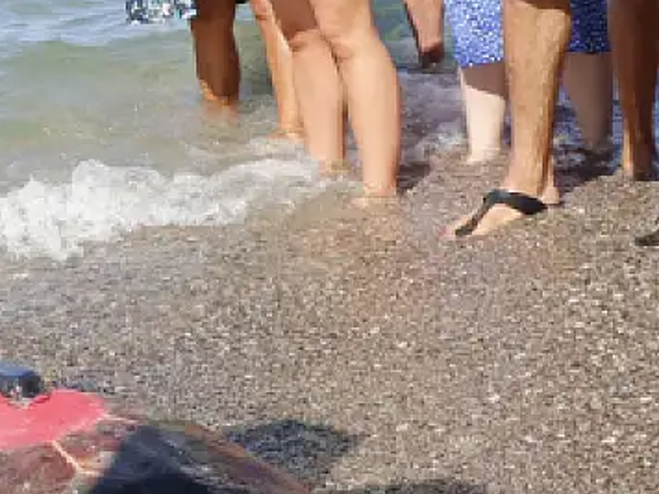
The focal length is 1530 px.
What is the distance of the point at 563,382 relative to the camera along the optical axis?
11.2ft

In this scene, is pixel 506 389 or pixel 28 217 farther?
pixel 28 217

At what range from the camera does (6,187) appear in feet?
19.6

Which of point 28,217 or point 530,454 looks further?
point 28,217

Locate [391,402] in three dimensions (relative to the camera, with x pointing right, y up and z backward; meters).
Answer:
(0.13, -0.34, -3.43)

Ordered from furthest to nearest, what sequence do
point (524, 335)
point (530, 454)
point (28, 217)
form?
point (28, 217), point (524, 335), point (530, 454)

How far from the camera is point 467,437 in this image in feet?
10.5

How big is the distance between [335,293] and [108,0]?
22.4ft

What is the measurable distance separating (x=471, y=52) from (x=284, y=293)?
4.40 feet

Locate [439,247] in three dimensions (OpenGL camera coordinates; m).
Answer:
(0.31, 0.00, -4.44)

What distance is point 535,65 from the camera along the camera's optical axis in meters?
4.28

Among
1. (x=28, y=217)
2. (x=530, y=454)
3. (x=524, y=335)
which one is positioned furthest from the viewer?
(x=28, y=217)

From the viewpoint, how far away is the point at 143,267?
463cm

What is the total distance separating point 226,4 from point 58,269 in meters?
1.92

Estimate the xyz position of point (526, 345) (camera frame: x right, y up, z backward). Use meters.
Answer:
(0.44, -0.22, -3.63)

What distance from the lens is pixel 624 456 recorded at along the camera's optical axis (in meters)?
3.02

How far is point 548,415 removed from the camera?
3.25 metres

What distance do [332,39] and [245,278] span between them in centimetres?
91

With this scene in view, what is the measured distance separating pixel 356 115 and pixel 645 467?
88.3 inches

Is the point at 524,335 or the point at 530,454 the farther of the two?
the point at 524,335

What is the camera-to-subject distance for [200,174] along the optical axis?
5.79 metres

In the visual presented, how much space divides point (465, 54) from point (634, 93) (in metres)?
0.72

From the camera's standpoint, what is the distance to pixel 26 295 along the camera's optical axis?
449cm
